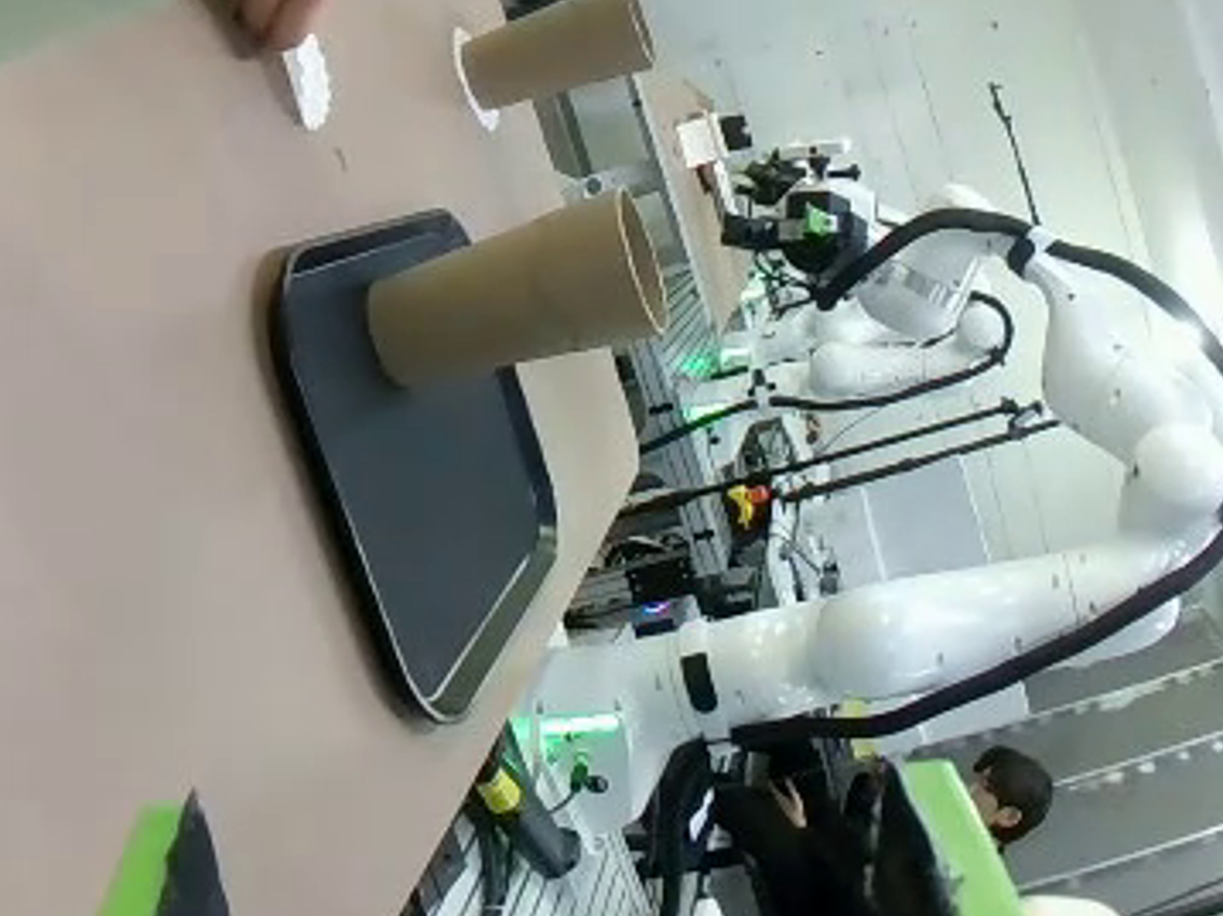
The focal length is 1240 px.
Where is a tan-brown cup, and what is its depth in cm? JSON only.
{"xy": [568, 278], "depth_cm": 64.8}
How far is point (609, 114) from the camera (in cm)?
354.9
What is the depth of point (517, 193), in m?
1.238
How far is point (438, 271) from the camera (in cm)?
68.0
